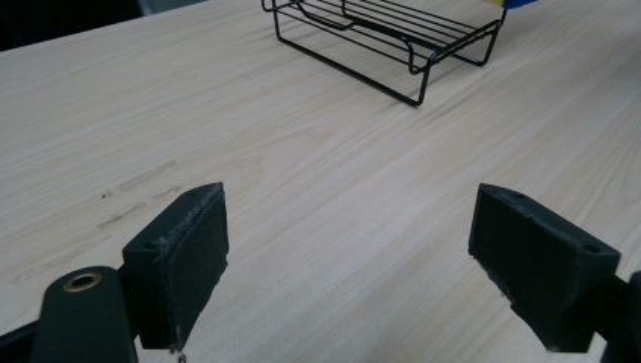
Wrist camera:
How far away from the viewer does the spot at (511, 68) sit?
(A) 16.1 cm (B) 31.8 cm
B
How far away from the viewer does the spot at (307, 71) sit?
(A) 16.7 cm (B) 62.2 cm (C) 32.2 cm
C
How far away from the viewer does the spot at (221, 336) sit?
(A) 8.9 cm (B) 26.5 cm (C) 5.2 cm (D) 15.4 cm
D
